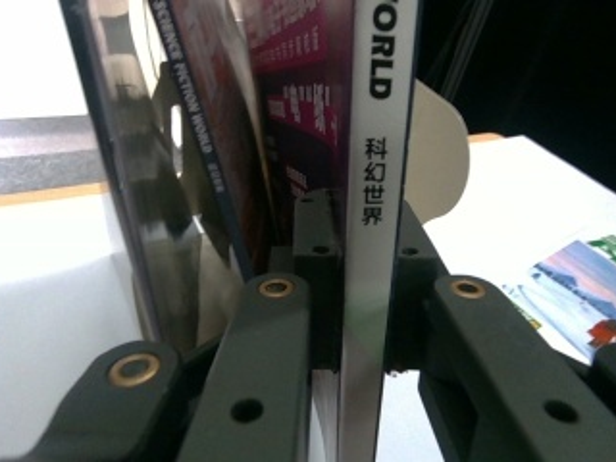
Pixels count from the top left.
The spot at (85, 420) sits 5.2 centimetres from the camera.
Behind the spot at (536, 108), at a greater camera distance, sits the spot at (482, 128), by 22.8 centimetres.
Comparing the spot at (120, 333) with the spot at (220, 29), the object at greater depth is the spot at (120, 333).
